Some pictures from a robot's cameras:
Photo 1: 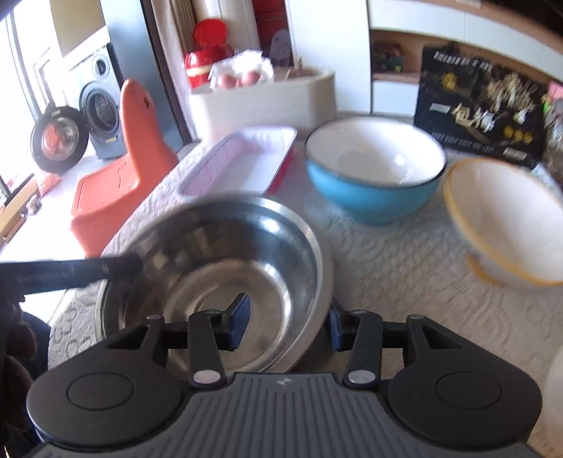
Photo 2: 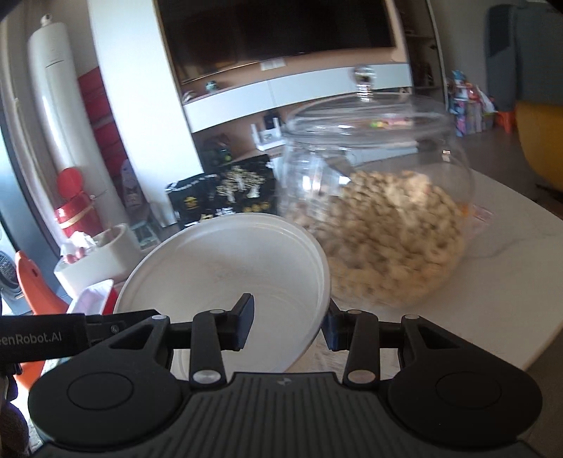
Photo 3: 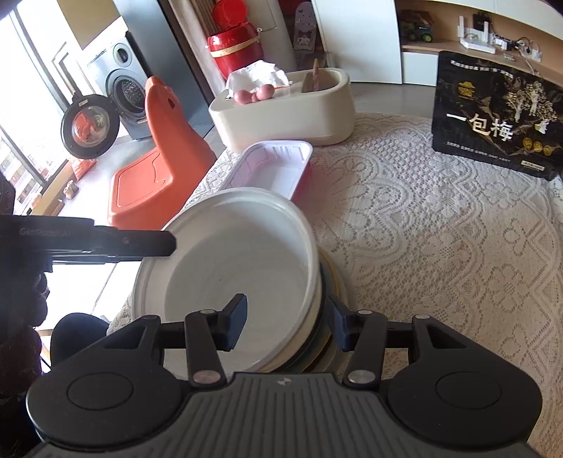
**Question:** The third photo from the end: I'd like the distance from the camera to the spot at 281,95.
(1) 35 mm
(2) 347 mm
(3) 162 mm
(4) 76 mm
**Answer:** 2

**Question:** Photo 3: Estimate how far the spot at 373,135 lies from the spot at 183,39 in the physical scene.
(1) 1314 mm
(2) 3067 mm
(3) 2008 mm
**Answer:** 1

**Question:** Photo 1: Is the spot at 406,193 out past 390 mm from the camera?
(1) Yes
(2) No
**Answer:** 2

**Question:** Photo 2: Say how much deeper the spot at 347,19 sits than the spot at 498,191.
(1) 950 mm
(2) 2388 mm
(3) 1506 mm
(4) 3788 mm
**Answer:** 1

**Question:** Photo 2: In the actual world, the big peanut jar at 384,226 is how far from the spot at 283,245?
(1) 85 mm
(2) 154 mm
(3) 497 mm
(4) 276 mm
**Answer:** 2

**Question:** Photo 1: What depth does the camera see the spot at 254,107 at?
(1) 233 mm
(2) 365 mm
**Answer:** 2

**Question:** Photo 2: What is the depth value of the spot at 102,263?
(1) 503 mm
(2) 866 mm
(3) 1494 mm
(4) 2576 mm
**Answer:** 1

